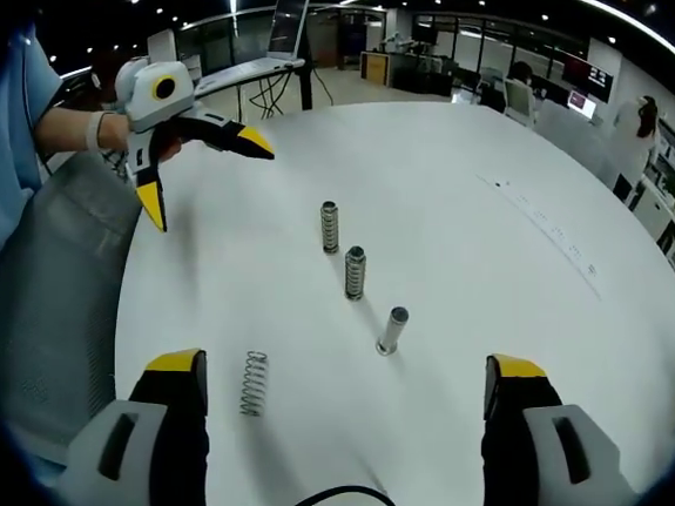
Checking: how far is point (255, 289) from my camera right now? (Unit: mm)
225mm

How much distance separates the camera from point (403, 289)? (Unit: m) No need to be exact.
0.22m

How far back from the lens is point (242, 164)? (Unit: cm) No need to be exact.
39cm

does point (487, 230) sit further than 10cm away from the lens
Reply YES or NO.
YES

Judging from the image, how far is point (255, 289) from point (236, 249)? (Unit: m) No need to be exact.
0.06m

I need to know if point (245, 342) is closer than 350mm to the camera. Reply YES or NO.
YES

